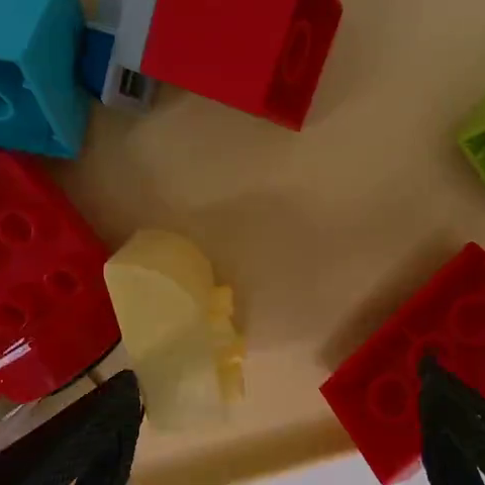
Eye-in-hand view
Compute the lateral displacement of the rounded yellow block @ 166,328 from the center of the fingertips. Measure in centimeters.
left: 2.7
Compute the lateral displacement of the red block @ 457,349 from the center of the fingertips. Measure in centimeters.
right: 4.8
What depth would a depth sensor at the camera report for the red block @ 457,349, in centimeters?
10.6
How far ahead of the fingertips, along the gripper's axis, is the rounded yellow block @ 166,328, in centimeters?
0.5
